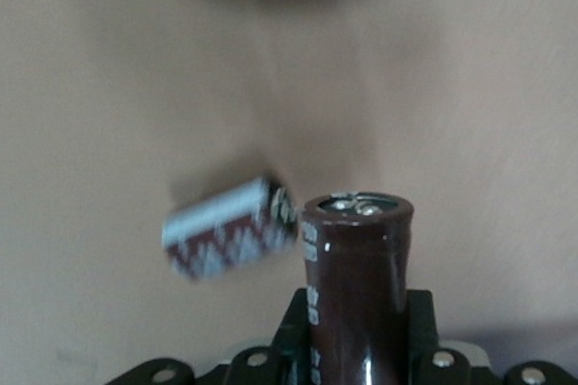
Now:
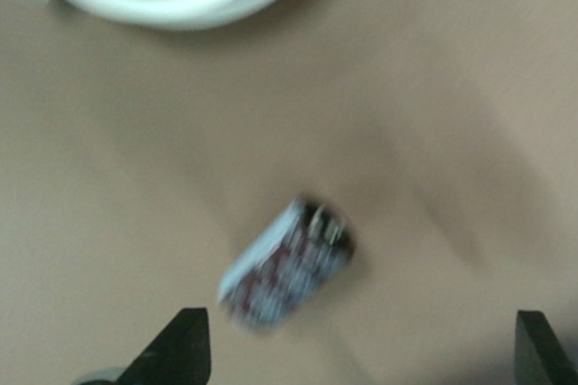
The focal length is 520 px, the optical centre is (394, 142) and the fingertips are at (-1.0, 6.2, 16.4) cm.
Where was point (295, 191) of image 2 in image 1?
[257, 164]
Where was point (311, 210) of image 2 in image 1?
[273, 192]
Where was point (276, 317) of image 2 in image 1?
[213, 273]
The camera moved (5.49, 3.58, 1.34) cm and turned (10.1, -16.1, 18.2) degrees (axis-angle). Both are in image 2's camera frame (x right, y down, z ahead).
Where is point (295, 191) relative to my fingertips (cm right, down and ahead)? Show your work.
In image 1: (257, 164)
Lens distortion: small
With the camera's turn undone = (257, 164) rotated by (-10.1, 16.1, -18.2) degrees = (431, 273)
Shift in x = 431 - 295 = 136 px
Pixels from centre = 431 - 394 = 37 px
Depth = (focal length * move right - pixels from centre * move ahead) / shift = (520 * 5.49 - 37 * 1.34) / 136 = (2854.8 - 49.58) / 136 = 2805.22 / 136 = 20.6 cm
Right of the camera = (x - centre x) * depth / focal length = (295 - 394) * 20.6 / 520 = -3.9 cm
Down from the camera = (y - centre y) * depth / focal length = (191 - 142) * 20.6 / 520 = 1.9 cm
From the fingertips = (right, down, depth) - fingertips = (-3.9, 1.9, 20.6) - (-1.0, 6.2, 16.4) = (-2.9, -4.3, 4.2) cm
Between the fingers? no
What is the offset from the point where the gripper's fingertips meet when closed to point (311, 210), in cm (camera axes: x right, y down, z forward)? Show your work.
In image 1: (273, 192)
Lens distortion: small
With the camera's turn undone = (273, 192) rotated by (-10.1, 16.1, -18.2) degrees = (454, 297)
Shift in x = 454 - 311 = 143 px
Pixels from centre = 454 - 394 = 60 px
Depth = (focal length * move right - pixels from centre * move ahead) / shift = (520 * 5.49 - 60 * 1.34) / 143 = (2854.8 - 80.4) / 143 = 2774.4 / 143 = 19.4 cm
Right of the camera = (x - centre x) * depth / focal length = (311 - 394) * 19.4 / 520 = -3.1 cm
Down from the camera = (y - centre y) * depth / focal length = (210 - 142) * 19.4 / 520 = 2.5 cm
From the fingertips = (right, down, depth) - fingertips = (-3.1, 2.5, 19.4) - (-1.0, 6.2, 16.4) = (-2.1, -3.7, 3.0) cm
Between the fingers? no
